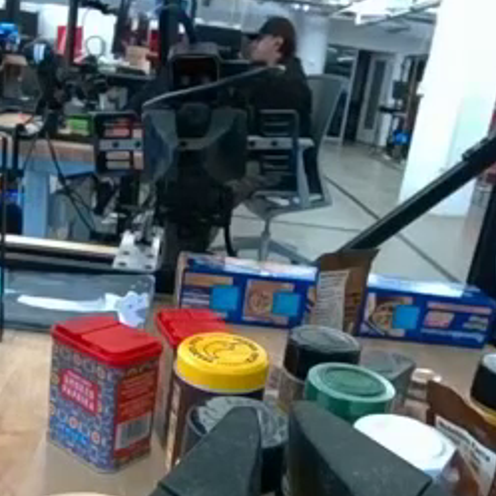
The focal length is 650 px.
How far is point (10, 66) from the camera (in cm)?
274.8
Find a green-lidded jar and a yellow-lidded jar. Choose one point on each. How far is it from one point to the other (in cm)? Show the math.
Green-lidded jar: at (349, 389), depth ≈ 31.7 cm
Yellow-lidded jar: at (220, 365), depth ≈ 32.2 cm
Offset in the image plane ≈ 6.4 cm
Depth offset = 32.2 − 31.7 = 0.5 cm
Total distance = √(offset in the image plane² + depth offset²) = √(6.4² + 0.5²) = 6.4 cm
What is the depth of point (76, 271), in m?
0.76
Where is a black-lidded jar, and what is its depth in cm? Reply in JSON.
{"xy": [317, 343], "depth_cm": 37.8}
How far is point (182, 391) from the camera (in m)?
0.33
